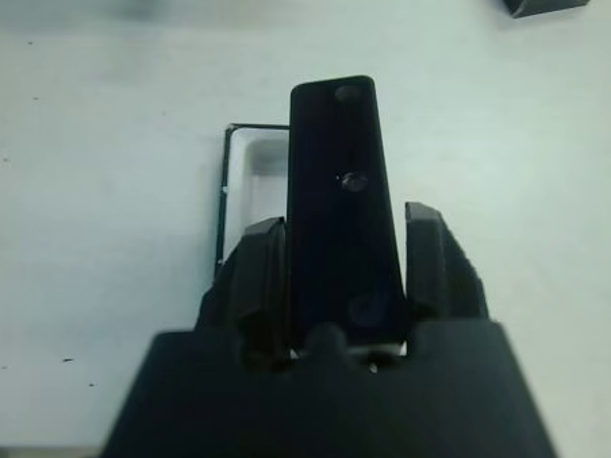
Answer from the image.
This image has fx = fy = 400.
estimated depth of pixel 273,195: 18 centimetres
estimated depth of pixel 241,3: 23 centimetres
estimated depth of pixel 329,238: 10 centimetres
estimated depth of pixel 38,83: 22 centimetres
estimated depth of pixel 542,26: 23 centimetres
estimated depth of pixel 608,299: 18 centimetres
camera-to-pixel 381,111 distance: 21 centimetres
